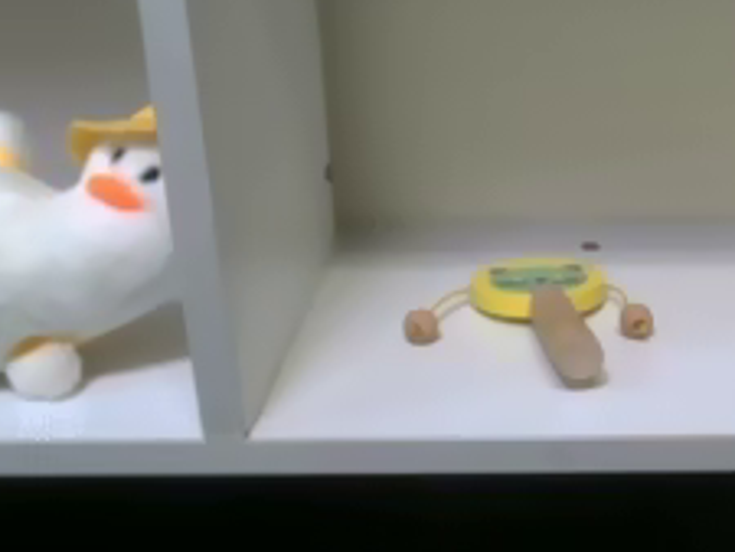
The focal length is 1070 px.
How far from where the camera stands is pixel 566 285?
39.8 centimetres

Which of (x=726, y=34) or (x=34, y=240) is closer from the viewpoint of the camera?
(x=34, y=240)

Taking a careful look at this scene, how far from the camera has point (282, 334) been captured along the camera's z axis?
37.5 centimetres

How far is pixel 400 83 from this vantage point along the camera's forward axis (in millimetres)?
469

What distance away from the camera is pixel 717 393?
1.077ft

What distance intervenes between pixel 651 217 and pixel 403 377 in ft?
0.58

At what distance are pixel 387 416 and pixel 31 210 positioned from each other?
0.422 feet

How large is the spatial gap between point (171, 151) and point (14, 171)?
87 mm

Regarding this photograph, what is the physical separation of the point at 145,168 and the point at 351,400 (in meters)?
0.10

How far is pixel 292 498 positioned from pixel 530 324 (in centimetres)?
12.3

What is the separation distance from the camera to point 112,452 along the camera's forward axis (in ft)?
1.09

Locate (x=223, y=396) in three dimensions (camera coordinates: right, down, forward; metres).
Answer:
(-0.042, 0.037, 0.328)

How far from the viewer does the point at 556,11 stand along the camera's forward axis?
44.9 centimetres

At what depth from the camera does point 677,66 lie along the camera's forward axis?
0.45m

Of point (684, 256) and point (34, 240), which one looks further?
point (684, 256)

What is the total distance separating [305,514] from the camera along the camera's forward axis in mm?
426

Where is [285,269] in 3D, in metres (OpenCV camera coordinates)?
(-0.027, -0.001, 0.385)

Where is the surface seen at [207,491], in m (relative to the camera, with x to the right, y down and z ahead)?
(-0.064, 0.089, 0.443)

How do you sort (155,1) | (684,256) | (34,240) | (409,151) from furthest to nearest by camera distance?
(409,151), (684,256), (34,240), (155,1)

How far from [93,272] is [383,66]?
17.2 cm

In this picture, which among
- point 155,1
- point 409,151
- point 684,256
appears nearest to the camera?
point 155,1

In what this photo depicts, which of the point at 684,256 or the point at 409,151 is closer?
the point at 684,256

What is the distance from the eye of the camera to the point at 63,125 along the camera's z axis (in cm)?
45.4
